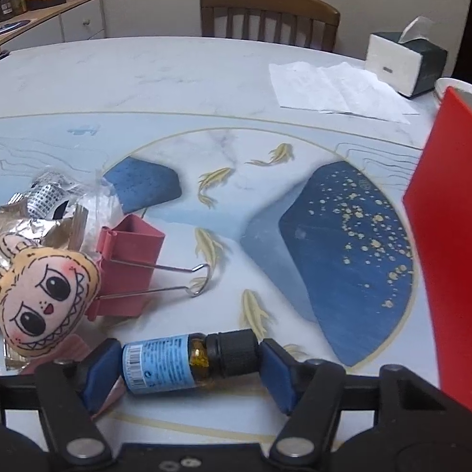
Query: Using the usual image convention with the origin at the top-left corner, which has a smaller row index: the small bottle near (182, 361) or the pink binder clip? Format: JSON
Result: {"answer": "the pink binder clip"}
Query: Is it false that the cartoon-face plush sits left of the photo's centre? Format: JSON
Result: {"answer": "no"}
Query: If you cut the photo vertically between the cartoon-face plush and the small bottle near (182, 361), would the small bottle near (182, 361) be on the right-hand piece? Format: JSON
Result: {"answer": "yes"}
